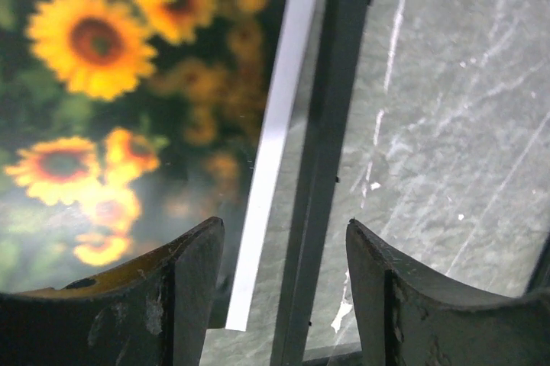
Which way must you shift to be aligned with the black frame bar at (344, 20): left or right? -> Right.
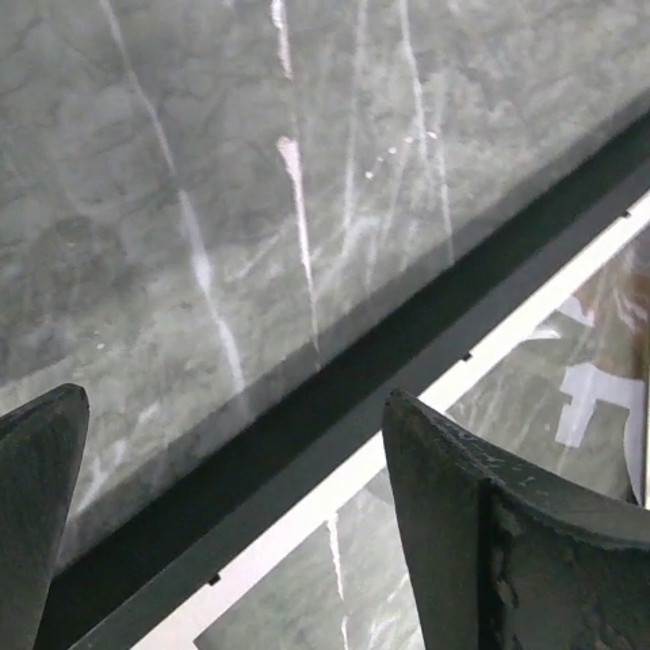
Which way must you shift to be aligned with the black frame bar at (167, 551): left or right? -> Left.
